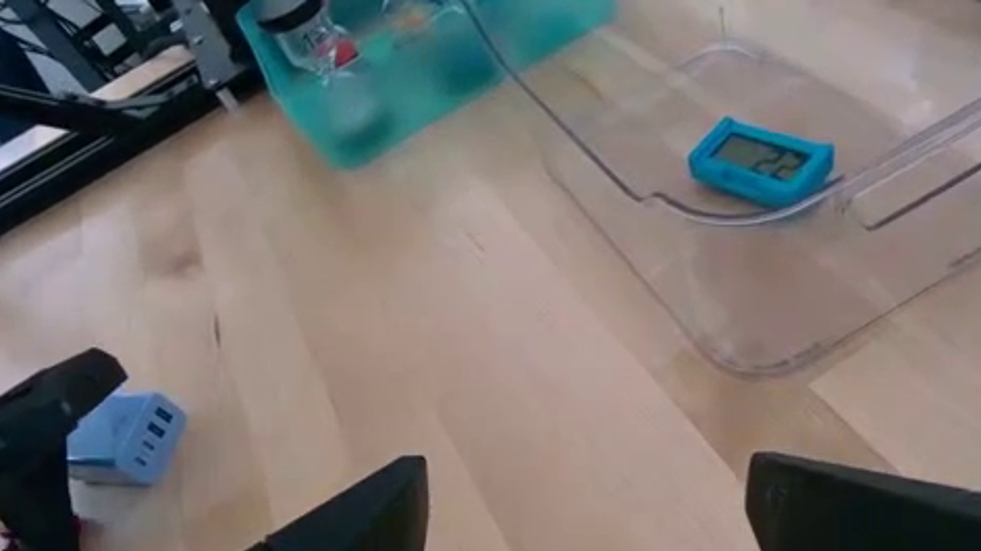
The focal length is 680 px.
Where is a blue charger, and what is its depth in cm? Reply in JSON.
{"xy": [123, 439], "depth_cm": 35.2}
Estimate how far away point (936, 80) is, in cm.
35.8
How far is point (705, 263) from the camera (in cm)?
33.6
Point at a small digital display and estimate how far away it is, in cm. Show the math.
Location: (751, 154)
Opposite edges: (720, 146), (798, 168)
Size in pixels = √((798 - 720)² + (168 - 146)²) = 81 px
True size ≈ 4.2 cm
Distance from the camera = focal length × true size / size in pixels = 680 × 4.2 / 81 = 35.3 cm
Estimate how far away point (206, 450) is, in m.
0.368
